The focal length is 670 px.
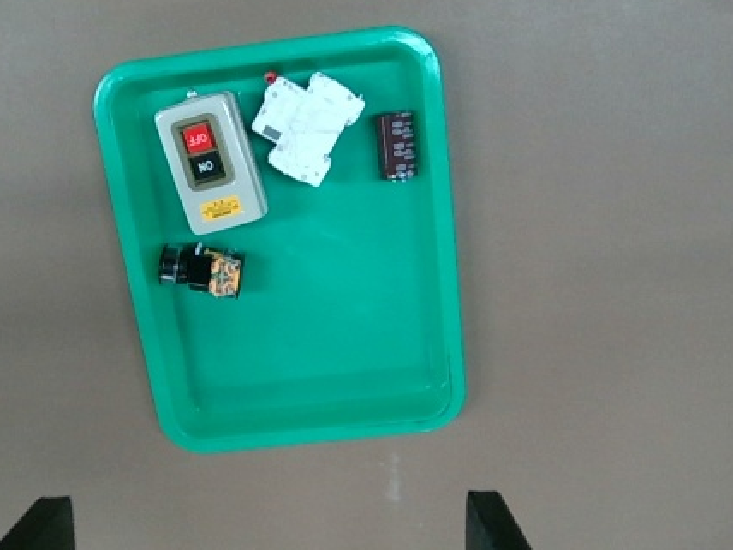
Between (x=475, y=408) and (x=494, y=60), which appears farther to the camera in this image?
(x=475, y=408)

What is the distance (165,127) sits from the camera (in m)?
0.469

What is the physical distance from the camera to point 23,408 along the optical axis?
58.7 centimetres

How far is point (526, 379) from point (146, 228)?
35.1 centimetres

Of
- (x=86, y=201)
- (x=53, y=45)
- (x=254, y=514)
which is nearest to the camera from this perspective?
(x=53, y=45)

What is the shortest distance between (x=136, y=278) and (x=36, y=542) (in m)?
0.416

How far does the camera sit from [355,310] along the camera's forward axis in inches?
22.49

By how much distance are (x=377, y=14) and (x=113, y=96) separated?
21.0 cm

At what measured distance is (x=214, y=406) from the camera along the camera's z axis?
59.2 centimetres

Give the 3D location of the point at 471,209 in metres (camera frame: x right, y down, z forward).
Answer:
(0.085, -0.054, 0.550)

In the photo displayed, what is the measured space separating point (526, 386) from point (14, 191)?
0.470 metres

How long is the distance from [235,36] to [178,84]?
5.7 centimetres

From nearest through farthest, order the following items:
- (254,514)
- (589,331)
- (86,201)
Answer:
(86,201), (589,331), (254,514)

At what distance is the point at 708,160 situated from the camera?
0.547 meters

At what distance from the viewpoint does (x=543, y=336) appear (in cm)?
58.7

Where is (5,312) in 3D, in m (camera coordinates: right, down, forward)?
(-0.316, 0.033, 0.559)

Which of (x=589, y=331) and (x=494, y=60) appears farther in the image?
(x=589, y=331)

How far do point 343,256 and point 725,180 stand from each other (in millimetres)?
314

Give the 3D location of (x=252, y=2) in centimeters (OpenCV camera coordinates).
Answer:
(-8.7, -20.8, 49.4)

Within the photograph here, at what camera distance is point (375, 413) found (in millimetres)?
584

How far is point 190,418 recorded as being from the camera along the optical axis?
0.580 m

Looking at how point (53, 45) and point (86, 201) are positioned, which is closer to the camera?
point (53, 45)

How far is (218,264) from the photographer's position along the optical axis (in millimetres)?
527
